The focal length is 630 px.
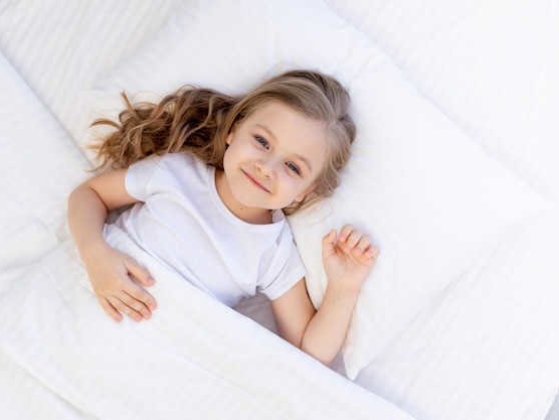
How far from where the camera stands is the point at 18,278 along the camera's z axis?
1.26 meters

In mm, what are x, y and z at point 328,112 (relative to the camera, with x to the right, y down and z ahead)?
(92, -184, 1179)

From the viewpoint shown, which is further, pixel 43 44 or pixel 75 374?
pixel 43 44

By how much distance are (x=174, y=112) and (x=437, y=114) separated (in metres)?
0.54

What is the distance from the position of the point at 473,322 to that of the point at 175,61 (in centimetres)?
82

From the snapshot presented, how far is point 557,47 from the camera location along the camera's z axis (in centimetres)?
138

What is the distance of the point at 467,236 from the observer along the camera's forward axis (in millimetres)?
1229

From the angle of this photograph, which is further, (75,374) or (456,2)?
(456,2)

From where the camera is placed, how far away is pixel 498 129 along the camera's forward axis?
4.45 feet

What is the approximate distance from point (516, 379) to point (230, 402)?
0.58m

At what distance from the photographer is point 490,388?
1277mm

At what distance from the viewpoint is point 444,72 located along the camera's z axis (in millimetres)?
1378

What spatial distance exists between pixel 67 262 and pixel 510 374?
0.92 meters

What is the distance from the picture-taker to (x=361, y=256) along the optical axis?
1229mm

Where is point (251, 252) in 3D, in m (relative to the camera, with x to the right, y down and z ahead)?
(-0.06, 0.09, 1.27)

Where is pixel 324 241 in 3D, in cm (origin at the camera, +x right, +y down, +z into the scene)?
(9, 6, 126)

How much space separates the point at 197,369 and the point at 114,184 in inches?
16.3

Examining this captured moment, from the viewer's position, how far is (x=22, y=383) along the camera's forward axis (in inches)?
46.3

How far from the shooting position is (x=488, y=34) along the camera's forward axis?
1386 millimetres

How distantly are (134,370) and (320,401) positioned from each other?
1.17 ft
